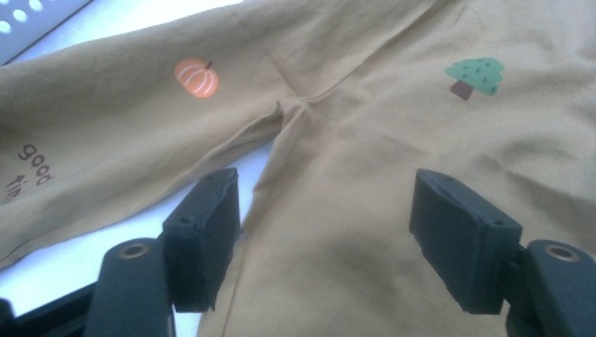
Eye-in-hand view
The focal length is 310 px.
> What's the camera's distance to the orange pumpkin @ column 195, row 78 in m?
0.191
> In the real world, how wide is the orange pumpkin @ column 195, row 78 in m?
0.026
